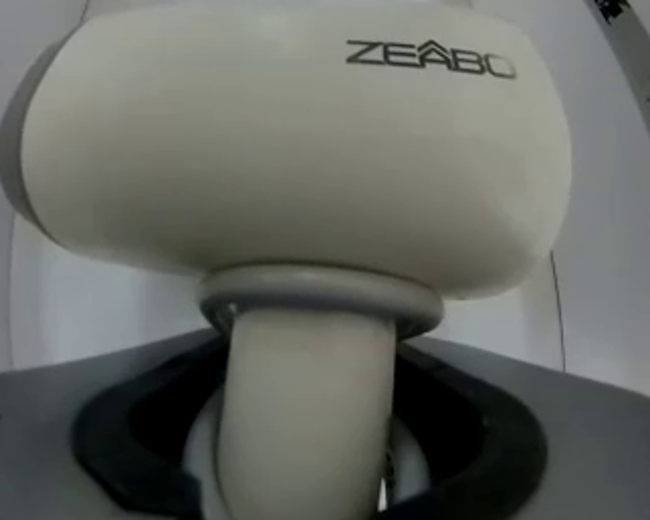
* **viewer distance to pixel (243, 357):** 0.07 m
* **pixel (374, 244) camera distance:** 0.06 m
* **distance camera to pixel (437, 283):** 0.07 m
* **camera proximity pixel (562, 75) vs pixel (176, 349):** Pixel (176, 349)
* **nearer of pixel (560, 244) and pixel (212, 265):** Pixel (212, 265)
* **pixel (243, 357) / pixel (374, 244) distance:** 0.04 m
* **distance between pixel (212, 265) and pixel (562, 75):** 0.21 m
